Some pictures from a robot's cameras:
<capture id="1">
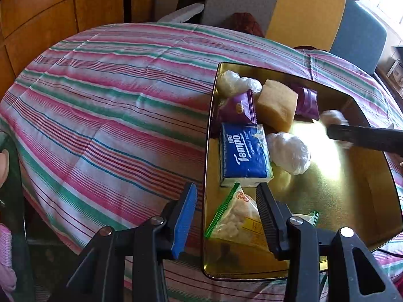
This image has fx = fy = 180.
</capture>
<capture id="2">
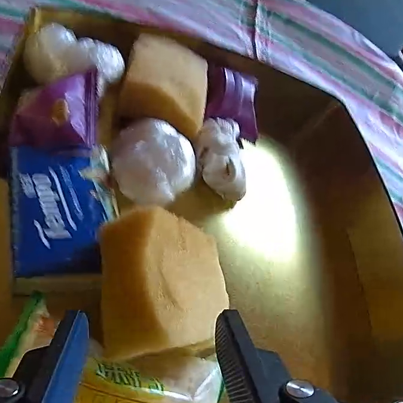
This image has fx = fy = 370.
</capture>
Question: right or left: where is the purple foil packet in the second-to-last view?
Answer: Right

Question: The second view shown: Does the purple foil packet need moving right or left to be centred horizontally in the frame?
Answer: Right

